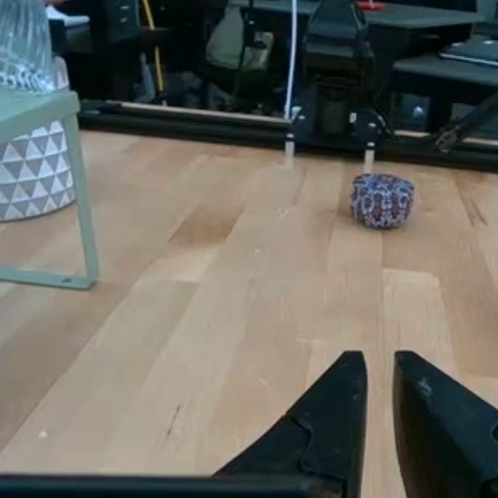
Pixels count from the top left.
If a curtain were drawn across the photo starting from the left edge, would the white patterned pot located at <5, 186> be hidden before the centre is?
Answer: yes
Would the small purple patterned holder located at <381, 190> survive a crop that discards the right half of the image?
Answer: no
